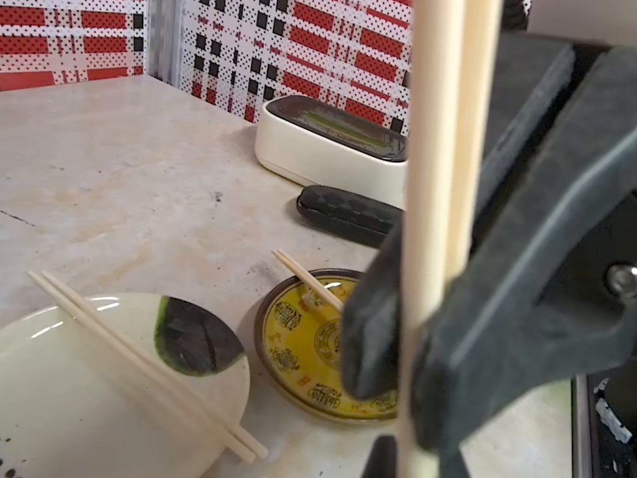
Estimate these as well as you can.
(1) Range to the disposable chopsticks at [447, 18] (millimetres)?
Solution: 43
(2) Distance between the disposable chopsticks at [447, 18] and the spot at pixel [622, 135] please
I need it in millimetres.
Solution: 41
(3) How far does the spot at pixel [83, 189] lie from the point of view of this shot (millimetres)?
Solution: 469
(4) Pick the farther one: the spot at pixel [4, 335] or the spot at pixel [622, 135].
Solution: spot at pixel [4, 335]
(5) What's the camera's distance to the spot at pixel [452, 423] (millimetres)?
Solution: 56
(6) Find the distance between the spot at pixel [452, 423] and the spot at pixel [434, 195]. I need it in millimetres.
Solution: 27
